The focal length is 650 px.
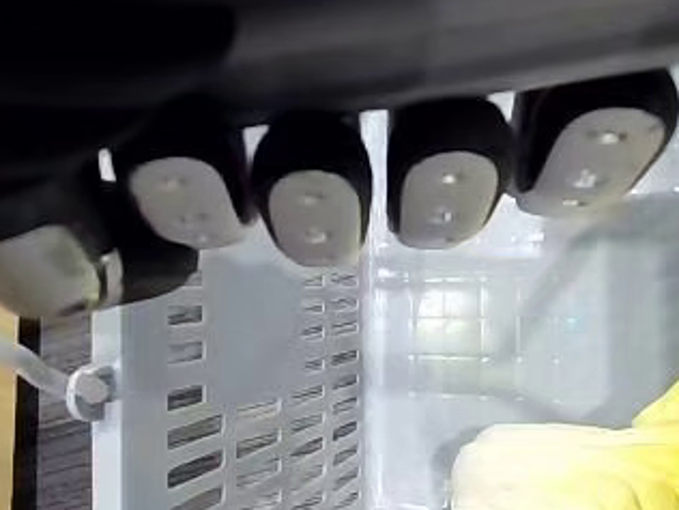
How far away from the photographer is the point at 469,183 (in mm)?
84

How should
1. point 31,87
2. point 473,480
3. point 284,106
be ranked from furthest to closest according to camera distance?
point 473,480, point 284,106, point 31,87

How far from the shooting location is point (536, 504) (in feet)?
0.884

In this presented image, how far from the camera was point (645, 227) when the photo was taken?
13.00 inches

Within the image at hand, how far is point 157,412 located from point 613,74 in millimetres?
189

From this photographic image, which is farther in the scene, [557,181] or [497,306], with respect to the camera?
[497,306]

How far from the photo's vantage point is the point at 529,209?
0.322 feet

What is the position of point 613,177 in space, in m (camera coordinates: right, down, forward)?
(0.036, -0.010, 0.087)

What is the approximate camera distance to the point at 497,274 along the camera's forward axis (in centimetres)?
34.3

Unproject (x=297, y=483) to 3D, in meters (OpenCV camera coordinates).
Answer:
(-0.020, 0.106, 0.297)

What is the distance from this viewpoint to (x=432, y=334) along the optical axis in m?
0.357

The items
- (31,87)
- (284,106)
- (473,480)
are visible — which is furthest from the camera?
(473,480)

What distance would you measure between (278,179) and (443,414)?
0.298 m

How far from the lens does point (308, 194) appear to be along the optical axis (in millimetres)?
82

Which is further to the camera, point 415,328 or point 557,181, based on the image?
point 415,328

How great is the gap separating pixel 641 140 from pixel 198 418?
0.196m

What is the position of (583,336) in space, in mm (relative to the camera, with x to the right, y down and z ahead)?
(124, 42, 337)

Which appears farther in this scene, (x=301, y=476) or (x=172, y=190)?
(x=301, y=476)

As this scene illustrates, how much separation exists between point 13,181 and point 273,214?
3.2cm

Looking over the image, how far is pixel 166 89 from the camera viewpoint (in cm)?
6.5

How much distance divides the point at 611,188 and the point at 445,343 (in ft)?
0.890

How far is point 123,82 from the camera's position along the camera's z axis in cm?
6.1
